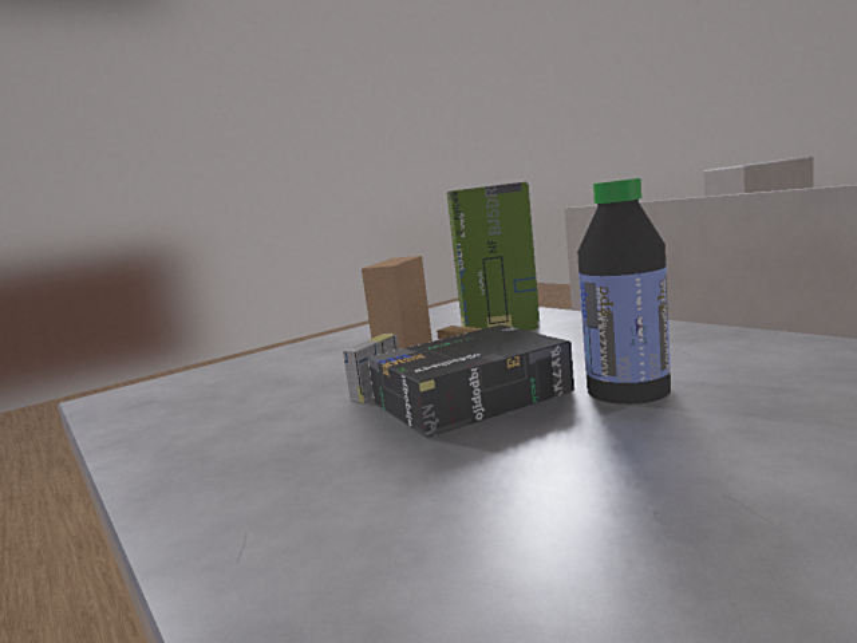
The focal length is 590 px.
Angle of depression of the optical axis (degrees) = 12 degrees
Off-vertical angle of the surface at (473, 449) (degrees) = 90 degrees
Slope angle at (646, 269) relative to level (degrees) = 89 degrees
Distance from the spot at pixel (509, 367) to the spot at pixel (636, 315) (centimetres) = 9 cm
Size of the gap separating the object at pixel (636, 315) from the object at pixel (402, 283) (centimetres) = 17 cm
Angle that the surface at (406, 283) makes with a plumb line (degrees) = 0 degrees
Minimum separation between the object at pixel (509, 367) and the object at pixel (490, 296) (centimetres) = 12 cm
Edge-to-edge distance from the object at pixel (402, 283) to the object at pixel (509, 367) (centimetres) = 7 cm
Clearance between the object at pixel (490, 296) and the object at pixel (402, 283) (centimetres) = 4 cm
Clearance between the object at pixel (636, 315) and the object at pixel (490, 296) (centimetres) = 19 cm
